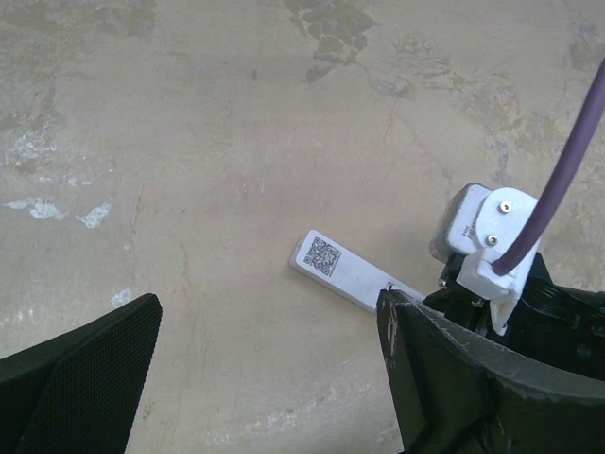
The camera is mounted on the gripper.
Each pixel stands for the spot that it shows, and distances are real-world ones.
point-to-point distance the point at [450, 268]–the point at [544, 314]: 0.072 metres
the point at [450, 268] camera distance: 0.206 metres
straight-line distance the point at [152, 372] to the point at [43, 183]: 0.169 metres
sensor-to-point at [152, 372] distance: 0.312 metres
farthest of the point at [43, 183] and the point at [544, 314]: the point at [43, 183]
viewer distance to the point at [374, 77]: 0.433 metres
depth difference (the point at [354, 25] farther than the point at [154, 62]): 0.081 metres
